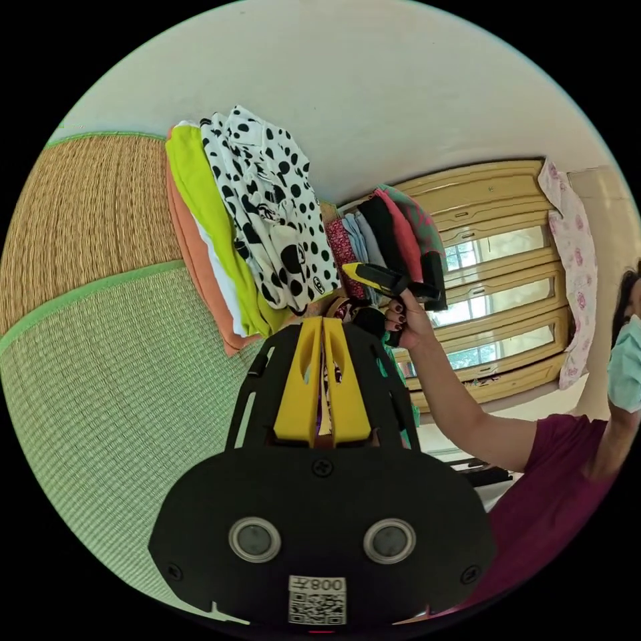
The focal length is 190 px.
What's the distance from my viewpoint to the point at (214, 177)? roughly 17 cm
